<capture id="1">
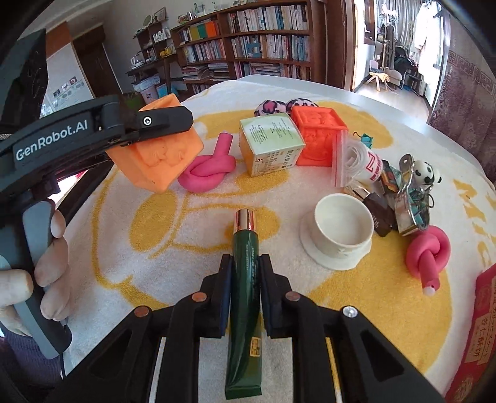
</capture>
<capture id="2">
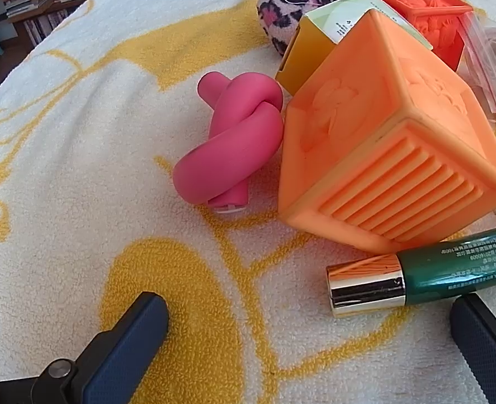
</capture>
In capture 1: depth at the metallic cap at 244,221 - 0.135 m
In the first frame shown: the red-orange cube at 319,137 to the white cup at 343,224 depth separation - 0.031 m
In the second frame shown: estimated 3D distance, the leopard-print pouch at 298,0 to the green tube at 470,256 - 0.167 m
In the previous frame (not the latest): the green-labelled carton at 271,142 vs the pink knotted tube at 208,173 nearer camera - the green-labelled carton
